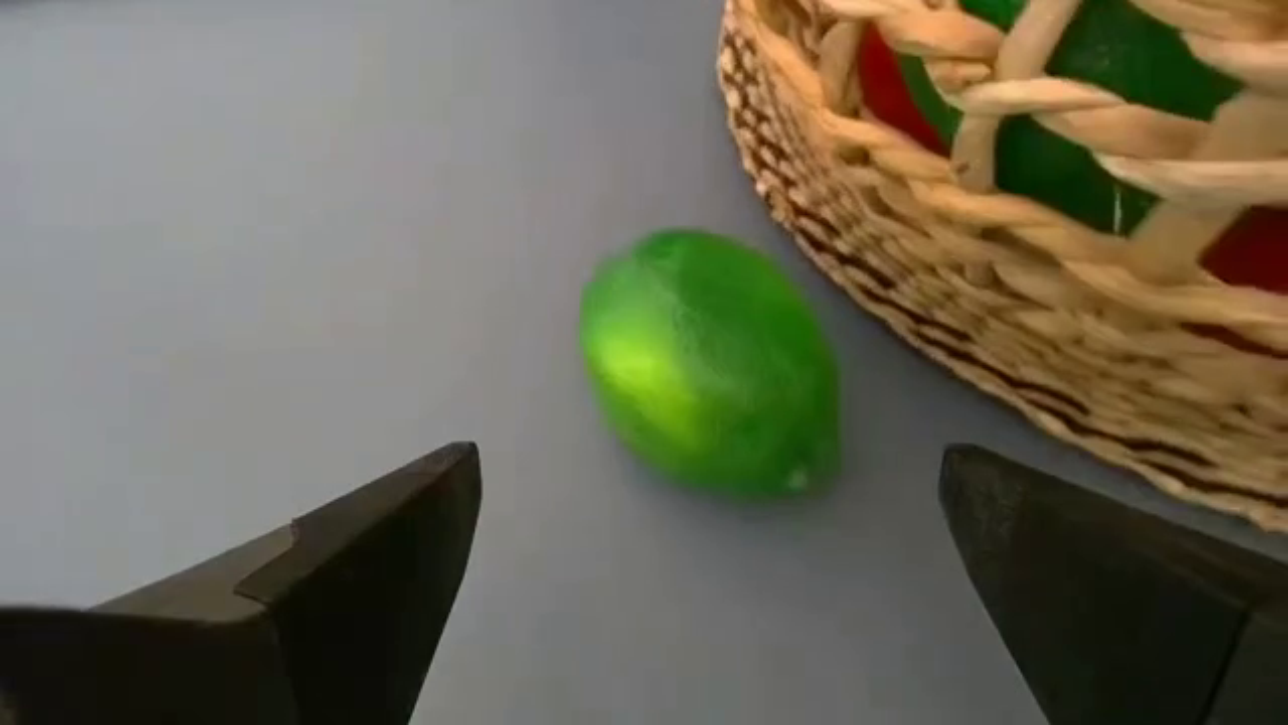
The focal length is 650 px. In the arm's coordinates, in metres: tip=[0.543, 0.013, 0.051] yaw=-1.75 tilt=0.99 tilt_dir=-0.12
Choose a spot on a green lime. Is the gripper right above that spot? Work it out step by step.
Green lime: pixel (709, 363)
Going straight down, the gripper lands at: (713, 571)
Gap right in the image ≈ 0.002 m
Gap up in the image ≈ 0.025 m
Image right, in the arm's axes = (cos(yaw), sin(yaw)) = (cos(-1.75), sin(-1.75)) = (-0.178, -0.984)
Image up, in the arm's axes = (-sin(yaw), cos(yaw)) = (0.984, -0.178)
Move = gap right · image right + gap up · image up = 0.002 · (-0.178, -0.984) + 0.025 · (0.984, -0.178) = (0.024, -0.006) m
Target = tip + move = (0.543, 0.013) + (0.024, -0.006) = (0.567, 0.007) m
Length of the move = √(0.024² + (-0.006)²) = 0.025 m
Lined up (within 0.02 m)? 0.025 ≥ 0.02, so no
